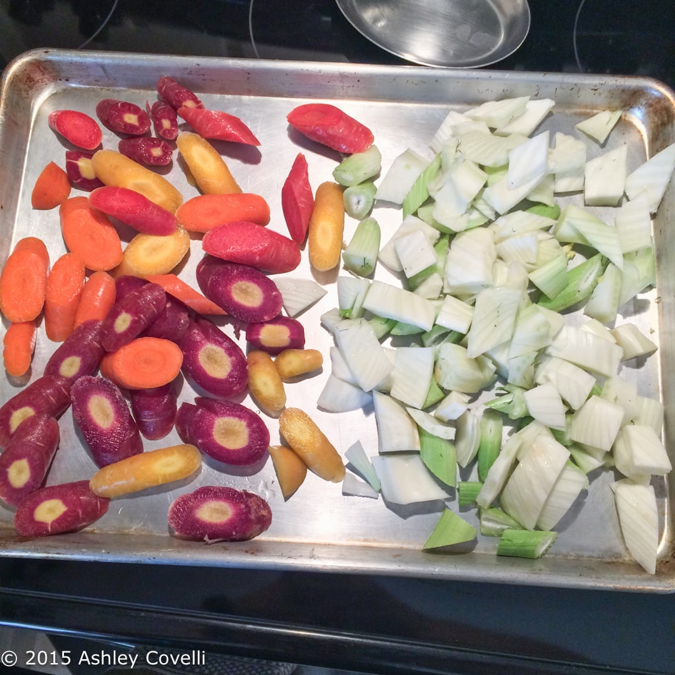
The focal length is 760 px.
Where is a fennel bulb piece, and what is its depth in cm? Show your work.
Pixel: (639, 521)
Edges: (628, 478), (650, 573)
Apparent size = sqrt((650 - 628)^2 + (573 - 478)^2) = 98 px
True size: about 6.2 cm
Depth = focal length * true size / apparent size = 760 * 6.2 / 98 = 48.1 cm
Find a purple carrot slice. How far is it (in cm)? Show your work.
Pixel: (219, 515)
Edges: (168, 515), (271, 515)
Apparent size = 271 - 168 = 103 px
True size: about 6.3 cm
Depth = focal length * true size / apparent size = 760 * 6.3 / 103 = 46.5 cm
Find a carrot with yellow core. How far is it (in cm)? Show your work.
Pixel: (146, 470)
Edges: (89, 486), (201, 455)
Apparent size = sqrt((201 - 89)^2 + (486 - 455)^2) = 116 px
True size: about 7.2 cm
Depth = focal length * true size / apparent size = 760 * 7.2 / 116 = 47.2 cm
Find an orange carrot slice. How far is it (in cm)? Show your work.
Pixel: (222, 211)
Edges: (176, 215), (269, 205)
Apparent size = sqrt((269 - 176)^2 + (215 - 205)^2) = 94 px
True size: about 6.3 cm
Depth = focal length * true size / apparent size = 760 * 6.3 / 94 = 50.9 cm
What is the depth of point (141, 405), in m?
0.488
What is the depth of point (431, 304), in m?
0.505
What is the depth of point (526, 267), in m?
0.512
